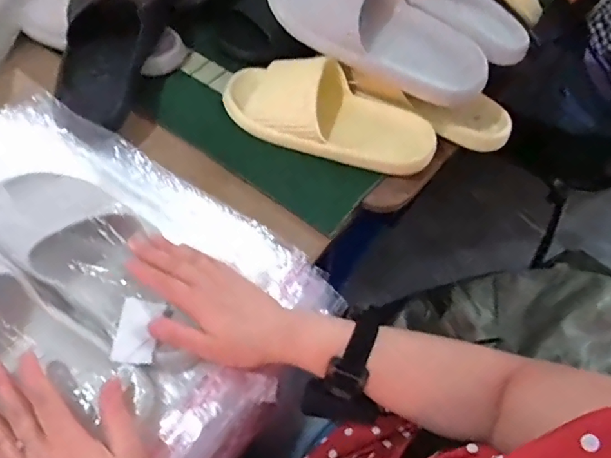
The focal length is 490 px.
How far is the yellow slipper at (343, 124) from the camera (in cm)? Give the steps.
Edges: (228, 81), (436, 139)
Physical size across the line of sight ≈ 26.0 cm
Apparent size = √((436 - 228)² + (139 - 81)²) = 216 px
Distance from the camera = focal length · physical size / apparent size = 490 · 26.0 / 216 = 59.0 cm
